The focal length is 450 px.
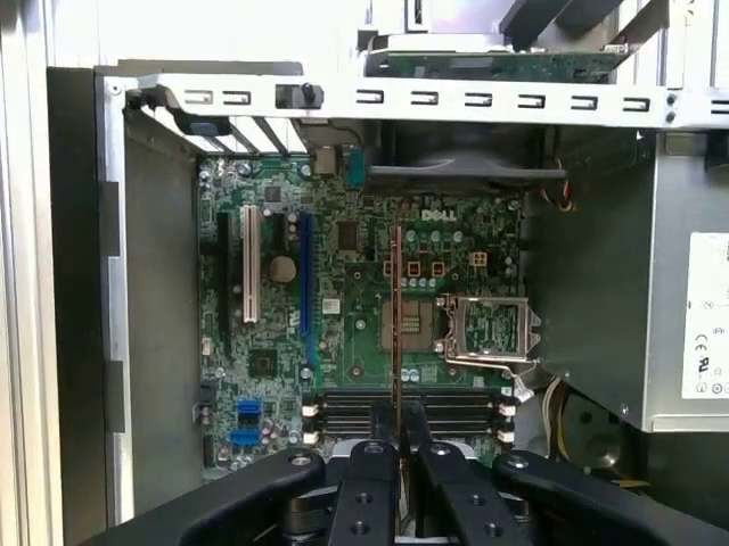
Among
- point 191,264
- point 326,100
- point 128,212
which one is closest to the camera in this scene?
point 326,100

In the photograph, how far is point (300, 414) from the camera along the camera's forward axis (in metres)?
0.352

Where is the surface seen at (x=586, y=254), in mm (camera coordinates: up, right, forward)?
(14, 130, 264)

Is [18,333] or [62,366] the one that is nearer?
[62,366]

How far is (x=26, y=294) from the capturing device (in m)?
0.348

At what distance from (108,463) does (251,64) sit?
0.193 meters

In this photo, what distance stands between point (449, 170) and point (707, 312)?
138mm

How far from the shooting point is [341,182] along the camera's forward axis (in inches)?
13.37

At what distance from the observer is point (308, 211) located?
1.117 ft

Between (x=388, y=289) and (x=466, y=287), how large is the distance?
60 millimetres

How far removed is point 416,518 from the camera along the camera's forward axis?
0.378 ft

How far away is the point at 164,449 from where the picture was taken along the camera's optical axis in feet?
0.954

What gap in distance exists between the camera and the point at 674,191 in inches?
7.97

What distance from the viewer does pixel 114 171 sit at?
187mm

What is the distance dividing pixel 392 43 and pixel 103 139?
0.573ft

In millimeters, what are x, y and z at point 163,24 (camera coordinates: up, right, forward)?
(192, -152, 336)

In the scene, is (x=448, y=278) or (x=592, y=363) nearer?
(x=592, y=363)

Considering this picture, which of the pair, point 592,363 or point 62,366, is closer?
point 62,366

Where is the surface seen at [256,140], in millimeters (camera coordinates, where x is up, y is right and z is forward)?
(91, -72, 299)

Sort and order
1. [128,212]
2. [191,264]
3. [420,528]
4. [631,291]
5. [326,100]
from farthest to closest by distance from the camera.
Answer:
[191,264], [128,212], [631,291], [326,100], [420,528]

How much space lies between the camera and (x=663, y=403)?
0.210 m

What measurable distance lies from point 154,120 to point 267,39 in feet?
0.448

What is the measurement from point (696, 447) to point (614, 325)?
149 millimetres
